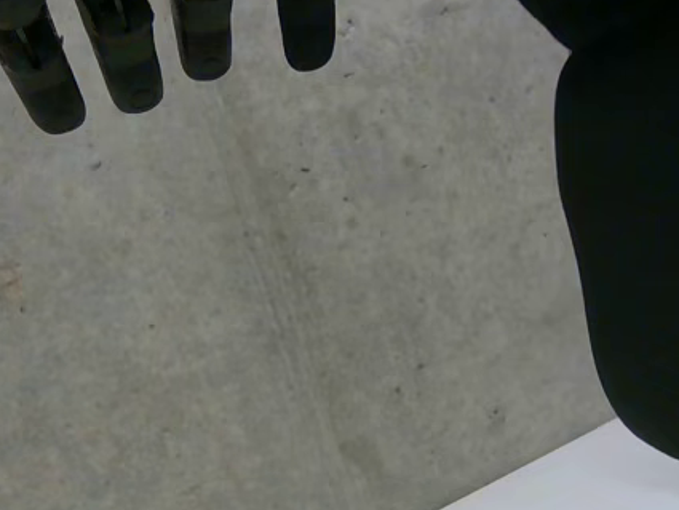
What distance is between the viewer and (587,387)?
2.661 feet

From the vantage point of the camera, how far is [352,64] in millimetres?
740

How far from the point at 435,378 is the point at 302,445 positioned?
178mm

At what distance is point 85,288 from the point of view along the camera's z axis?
2.035 feet

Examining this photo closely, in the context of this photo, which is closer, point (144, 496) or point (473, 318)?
point (144, 496)

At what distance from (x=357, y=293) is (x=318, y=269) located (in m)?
0.05

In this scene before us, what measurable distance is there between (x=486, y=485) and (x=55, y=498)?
0.49m

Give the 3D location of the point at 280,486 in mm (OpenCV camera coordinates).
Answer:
(-65, 253, 667)

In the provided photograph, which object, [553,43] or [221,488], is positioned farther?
[553,43]

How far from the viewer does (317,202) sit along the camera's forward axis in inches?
27.99

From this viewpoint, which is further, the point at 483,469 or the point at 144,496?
the point at 483,469

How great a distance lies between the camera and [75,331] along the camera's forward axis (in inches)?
24.14

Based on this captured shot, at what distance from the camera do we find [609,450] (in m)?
0.73

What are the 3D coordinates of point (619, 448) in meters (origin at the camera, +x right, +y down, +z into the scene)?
(0.331, 0.229, 0.728)

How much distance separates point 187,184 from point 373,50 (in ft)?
0.89

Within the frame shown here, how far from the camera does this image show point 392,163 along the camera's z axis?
2.449 feet

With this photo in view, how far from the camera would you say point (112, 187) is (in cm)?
63.9

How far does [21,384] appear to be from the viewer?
59.2 cm

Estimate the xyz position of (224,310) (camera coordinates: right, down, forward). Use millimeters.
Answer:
(-123, 60, 665)

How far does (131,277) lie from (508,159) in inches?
18.75

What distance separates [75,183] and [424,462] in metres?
0.49
